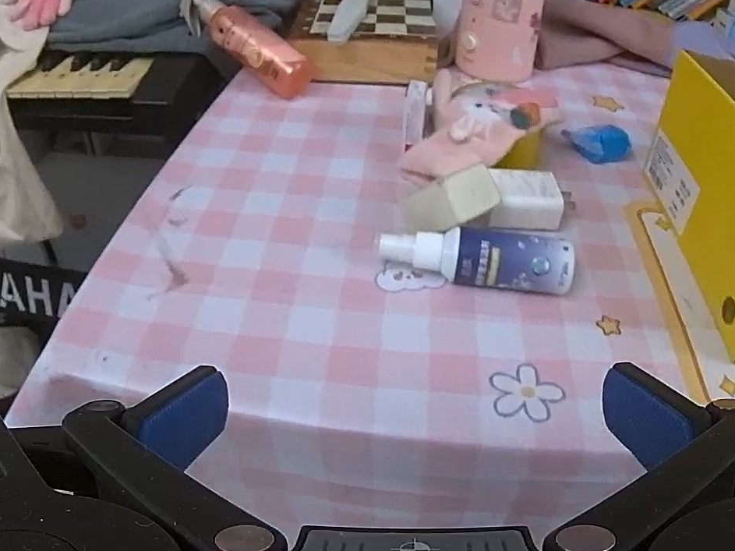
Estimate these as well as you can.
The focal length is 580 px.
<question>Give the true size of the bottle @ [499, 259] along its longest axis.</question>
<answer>Around 0.112 metres.</answer>
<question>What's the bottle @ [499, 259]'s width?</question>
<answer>Around 0.032 metres.</answer>
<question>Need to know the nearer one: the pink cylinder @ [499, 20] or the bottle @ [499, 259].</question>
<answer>The bottle.</answer>
